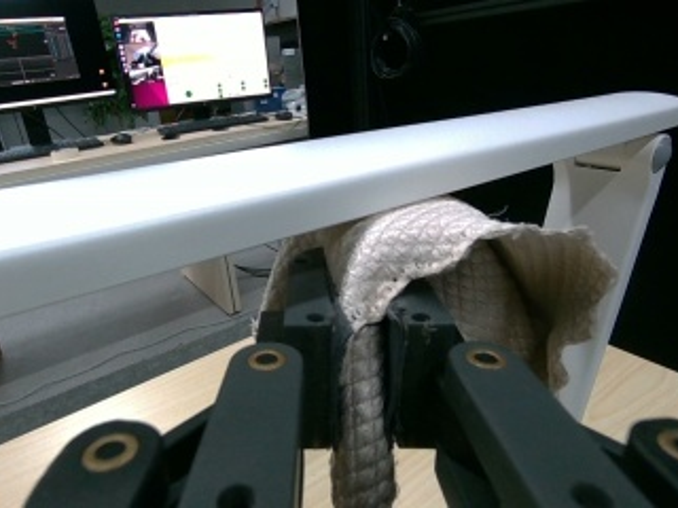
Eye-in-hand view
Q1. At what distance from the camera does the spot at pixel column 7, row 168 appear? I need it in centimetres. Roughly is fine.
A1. 135 centimetres

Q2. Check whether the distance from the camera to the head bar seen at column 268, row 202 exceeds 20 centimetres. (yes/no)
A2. no

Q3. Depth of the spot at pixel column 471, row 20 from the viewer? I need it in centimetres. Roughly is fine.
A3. 124 centimetres

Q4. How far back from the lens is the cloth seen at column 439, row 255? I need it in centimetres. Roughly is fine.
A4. 9 centimetres

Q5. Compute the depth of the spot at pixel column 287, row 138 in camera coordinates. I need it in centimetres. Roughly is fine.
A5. 181 centimetres

